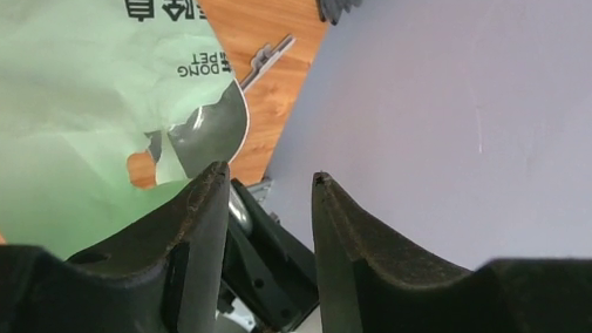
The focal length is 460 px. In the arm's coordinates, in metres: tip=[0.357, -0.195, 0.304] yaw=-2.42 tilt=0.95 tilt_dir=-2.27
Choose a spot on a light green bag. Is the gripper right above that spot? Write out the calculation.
Light green bag: at (46, 19)
Spot straight below the gripper: (51, 48)
Gap right in the picture ≈ 0.005 m
Gap up in the picture ≈ 0.010 m
Picture right, in the arm's axes = (cos(yaw), sin(yaw)) = (cos(-2.42), sin(-2.42)) = (-0.751, -0.661)
Picture up, in the arm's axes = (-sin(yaw), cos(yaw)) = (0.661, -0.751)
Move = gap right * picture right + gap up * picture up = 0.005 * (-0.751, -0.661) + 0.010 * (0.661, -0.751) = (0.003, -0.011) m
Target = tip + move = (0.357, -0.195) + (0.003, -0.011) = (0.360, -0.206) m
Length of the move = sqrt(0.003^2 + (-0.011)^2) = 0.011 m
Lined up (within 0.02 m)? 0.011 < 0.02, so yes
